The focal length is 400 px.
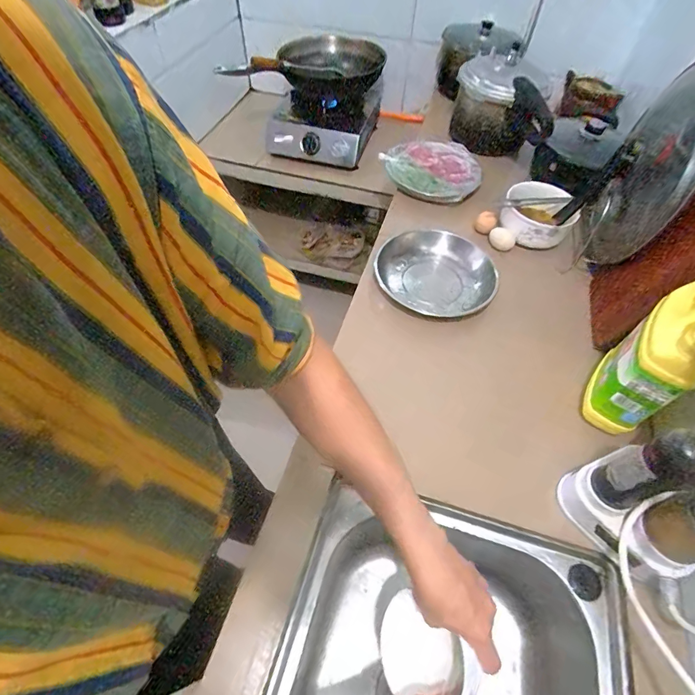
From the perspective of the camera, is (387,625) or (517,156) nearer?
(387,625)

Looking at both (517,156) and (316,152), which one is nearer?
(517,156)

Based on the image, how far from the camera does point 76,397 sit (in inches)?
8.17

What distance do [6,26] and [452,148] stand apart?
1007mm

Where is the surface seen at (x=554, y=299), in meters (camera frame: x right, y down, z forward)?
(0.421, -0.098, 0.811)

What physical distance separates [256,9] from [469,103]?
0.879 metres

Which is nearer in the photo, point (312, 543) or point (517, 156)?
point (312, 543)

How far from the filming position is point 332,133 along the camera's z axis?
123.9 cm

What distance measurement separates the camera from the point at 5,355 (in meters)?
0.175

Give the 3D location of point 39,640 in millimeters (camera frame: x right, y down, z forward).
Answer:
(-159, 151, 205)

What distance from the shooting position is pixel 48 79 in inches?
6.96

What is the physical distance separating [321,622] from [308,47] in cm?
160.4

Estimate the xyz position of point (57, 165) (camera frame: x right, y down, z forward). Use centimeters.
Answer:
(-13.4, -8.4, 18.4)

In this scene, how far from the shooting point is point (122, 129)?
20.2 cm

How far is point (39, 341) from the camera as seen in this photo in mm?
189

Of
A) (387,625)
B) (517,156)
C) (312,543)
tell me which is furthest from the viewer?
(517,156)

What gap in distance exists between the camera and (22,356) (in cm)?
18.2

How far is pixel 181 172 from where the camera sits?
235mm

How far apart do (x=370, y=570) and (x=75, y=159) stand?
657 millimetres

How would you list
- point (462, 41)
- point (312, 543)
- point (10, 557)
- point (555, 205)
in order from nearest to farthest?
point (10, 557) < point (312, 543) < point (555, 205) < point (462, 41)

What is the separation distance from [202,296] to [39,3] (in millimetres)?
155

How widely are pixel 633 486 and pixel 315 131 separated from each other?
1.239m

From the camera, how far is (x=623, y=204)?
27.78 inches
